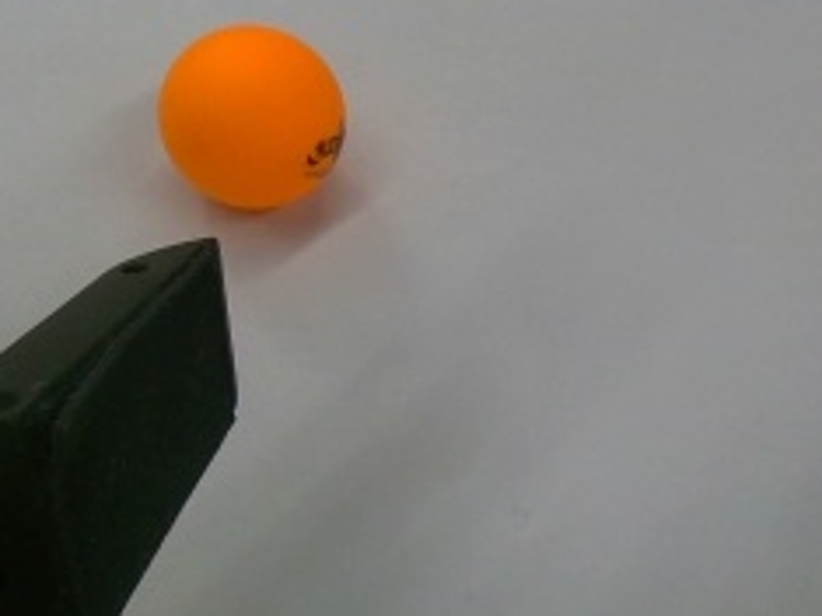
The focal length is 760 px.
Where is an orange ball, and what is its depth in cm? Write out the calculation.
Position in the image: (250, 96)
Endpoints: (159, 117), (344, 117)
Apparent size = 344 − 159 = 185 px
Real size ≈ 3.9 cm
Depth = focal length × real size ÷ apparent size = 760 × 3.9 ÷ 185 = 16.0 cm
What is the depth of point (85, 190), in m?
0.177
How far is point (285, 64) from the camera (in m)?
0.160
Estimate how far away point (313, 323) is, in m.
0.170
